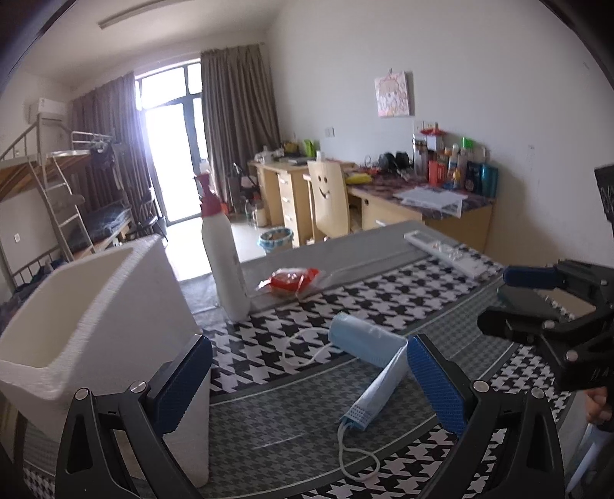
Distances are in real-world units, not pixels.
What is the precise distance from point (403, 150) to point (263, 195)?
5.859 ft

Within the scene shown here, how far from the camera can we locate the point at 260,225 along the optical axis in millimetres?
2757

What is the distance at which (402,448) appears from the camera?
0.15 meters

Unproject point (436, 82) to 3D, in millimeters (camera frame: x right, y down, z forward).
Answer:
(675, -981, 827)

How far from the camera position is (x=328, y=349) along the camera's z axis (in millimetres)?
262

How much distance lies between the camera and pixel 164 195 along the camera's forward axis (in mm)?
3139

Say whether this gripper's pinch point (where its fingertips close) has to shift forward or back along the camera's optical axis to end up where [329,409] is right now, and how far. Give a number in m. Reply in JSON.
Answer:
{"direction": "forward", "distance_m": 0.065}

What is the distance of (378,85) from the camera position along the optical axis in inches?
47.06

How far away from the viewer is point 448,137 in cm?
94.2

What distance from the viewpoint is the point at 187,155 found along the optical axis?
9.971ft

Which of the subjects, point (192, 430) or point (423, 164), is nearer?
point (192, 430)

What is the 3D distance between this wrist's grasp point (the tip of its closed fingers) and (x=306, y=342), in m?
0.15

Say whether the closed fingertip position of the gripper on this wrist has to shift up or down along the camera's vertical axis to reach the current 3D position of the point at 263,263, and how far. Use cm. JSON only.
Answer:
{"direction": "up", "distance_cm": 4.3}

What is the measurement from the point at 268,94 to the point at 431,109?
298.3cm

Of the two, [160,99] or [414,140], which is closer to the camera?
[414,140]

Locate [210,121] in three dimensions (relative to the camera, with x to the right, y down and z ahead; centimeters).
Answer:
(-145.3, -215.3, 279.8)

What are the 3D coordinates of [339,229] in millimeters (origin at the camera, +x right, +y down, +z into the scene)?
(155, -188, 1171)

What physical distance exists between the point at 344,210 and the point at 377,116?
0.90 m

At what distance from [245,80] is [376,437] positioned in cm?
405.9

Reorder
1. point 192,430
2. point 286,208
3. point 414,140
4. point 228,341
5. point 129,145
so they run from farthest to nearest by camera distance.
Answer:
point 129,145 → point 286,208 → point 414,140 → point 228,341 → point 192,430

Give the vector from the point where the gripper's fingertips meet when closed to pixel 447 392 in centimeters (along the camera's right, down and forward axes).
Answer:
(5.0, 1.0, -6.5)

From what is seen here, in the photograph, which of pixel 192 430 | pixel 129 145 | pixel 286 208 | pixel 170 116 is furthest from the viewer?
pixel 170 116

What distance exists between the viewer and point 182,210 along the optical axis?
11.097ft

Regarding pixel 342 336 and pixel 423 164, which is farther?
pixel 423 164

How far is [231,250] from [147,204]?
2.82 m

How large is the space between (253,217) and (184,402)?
2.91 m

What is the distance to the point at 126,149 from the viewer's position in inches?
92.98
